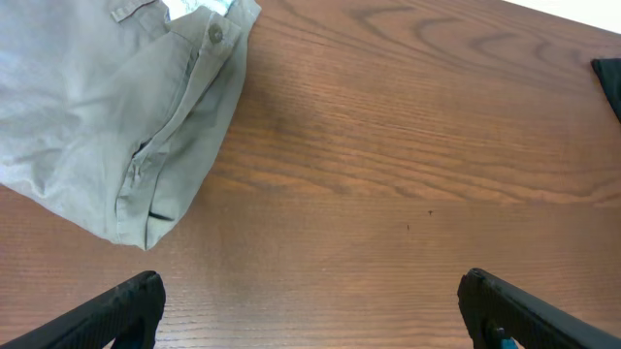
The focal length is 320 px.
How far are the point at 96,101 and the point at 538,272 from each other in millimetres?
556

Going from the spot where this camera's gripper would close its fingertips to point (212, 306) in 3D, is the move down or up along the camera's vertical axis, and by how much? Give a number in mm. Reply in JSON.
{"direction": "down", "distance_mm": 90}

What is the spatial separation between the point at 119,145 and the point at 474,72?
0.477 meters

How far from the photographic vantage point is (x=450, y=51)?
0.468m

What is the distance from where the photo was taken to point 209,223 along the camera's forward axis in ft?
1.020

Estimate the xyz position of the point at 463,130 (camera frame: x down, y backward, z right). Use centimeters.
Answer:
(-6.3, -44.0, 21.1)

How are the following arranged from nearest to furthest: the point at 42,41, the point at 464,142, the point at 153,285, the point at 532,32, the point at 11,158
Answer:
the point at 153,285
the point at 11,158
the point at 42,41
the point at 464,142
the point at 532,32

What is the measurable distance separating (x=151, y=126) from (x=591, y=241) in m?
0.608

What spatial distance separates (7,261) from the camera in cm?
25.6

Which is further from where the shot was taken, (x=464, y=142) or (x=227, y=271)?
(x=464, y=142)

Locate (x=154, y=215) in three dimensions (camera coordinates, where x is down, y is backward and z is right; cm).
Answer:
(3.5, -27.5, -13.8)

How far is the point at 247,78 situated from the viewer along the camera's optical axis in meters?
0.359

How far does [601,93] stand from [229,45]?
65.2cm

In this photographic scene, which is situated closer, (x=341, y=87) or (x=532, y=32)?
(x=341, y=87)

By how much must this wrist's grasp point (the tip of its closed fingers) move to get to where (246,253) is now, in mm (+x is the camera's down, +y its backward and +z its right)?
(45, -220, -65)

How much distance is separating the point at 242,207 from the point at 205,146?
0.235 feet

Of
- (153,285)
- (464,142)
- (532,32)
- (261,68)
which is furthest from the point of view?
(532,32)

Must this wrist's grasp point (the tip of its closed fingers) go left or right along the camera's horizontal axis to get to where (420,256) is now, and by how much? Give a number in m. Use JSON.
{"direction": "right", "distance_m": 0.129}

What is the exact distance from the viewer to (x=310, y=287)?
327 mm

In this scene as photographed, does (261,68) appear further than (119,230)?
Yes

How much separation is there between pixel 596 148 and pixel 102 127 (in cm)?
70.0

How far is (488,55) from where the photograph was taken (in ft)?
1.613

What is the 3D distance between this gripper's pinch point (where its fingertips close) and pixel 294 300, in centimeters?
24.3

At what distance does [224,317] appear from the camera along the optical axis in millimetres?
296

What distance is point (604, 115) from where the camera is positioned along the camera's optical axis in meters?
0.551

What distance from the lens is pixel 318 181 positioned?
0.357 metres

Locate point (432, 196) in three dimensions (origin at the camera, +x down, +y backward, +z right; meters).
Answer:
(0.027, -0.399, 0.151)
